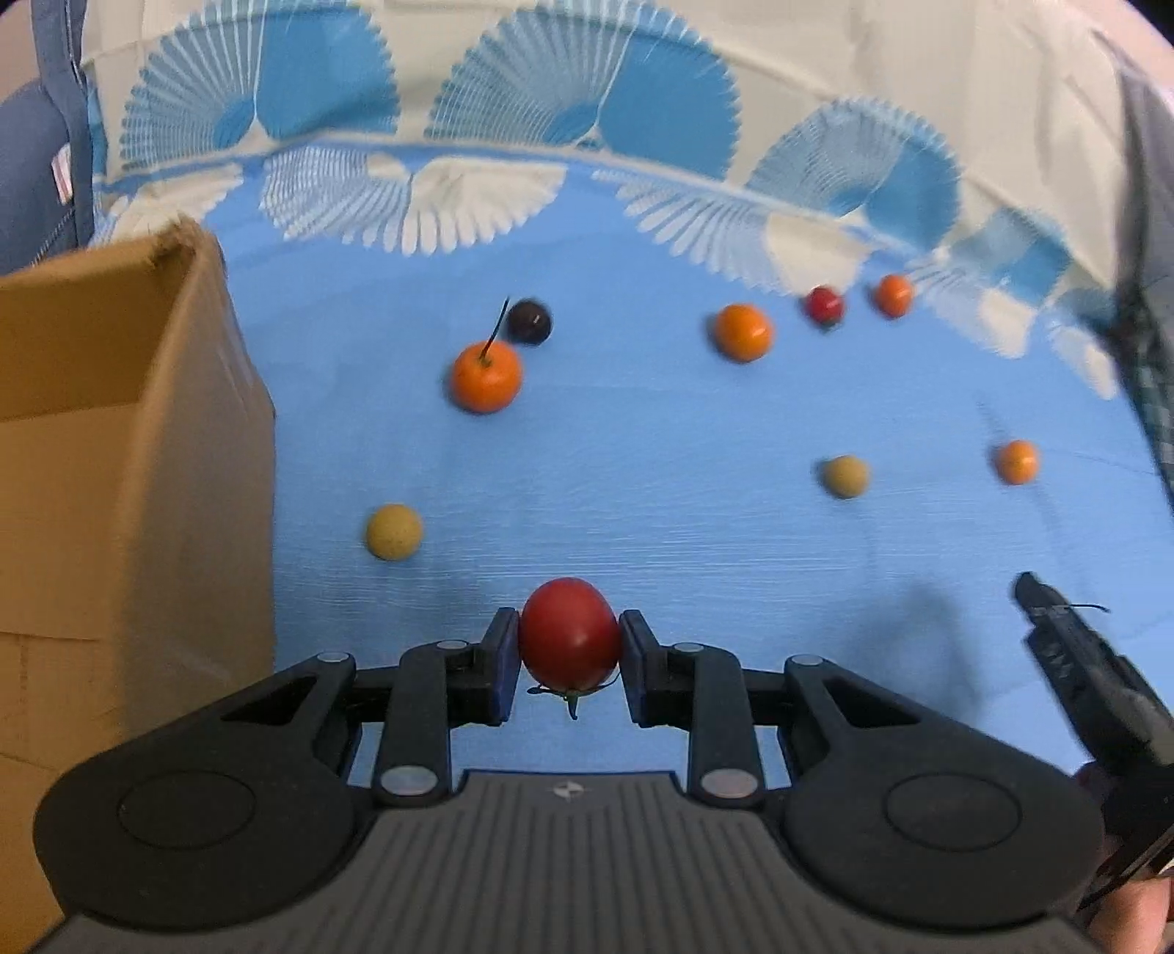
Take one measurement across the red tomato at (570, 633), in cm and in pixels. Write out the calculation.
Actual size ≈ 3.0 cm
Edge pixels: (570, 577), (570, 691)
Size in the image = 691 - 577 = 114 px
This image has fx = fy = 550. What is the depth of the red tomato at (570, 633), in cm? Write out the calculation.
Distance from the camera = focal length · actual size / size in the image = 550 · 3.0 / 114 = 14.5 cm
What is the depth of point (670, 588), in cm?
26.6
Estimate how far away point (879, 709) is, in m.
0.07
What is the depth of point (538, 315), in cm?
30.8
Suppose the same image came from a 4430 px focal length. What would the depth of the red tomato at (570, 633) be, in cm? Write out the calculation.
Distance from the camera = focal length · actual size / size in the image = 4430 · 3.0 / 114 = 116.6 cm
